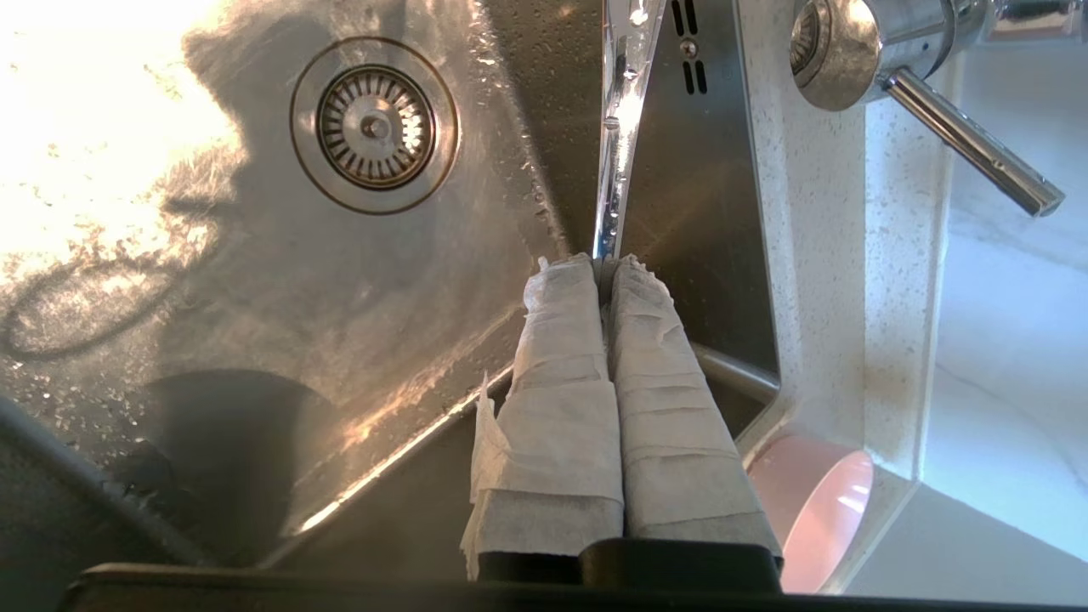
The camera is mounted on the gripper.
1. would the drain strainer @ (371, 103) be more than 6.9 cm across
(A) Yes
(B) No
(A) Yes
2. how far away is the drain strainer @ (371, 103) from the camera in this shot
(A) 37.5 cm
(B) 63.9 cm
(A) 37.5 cm
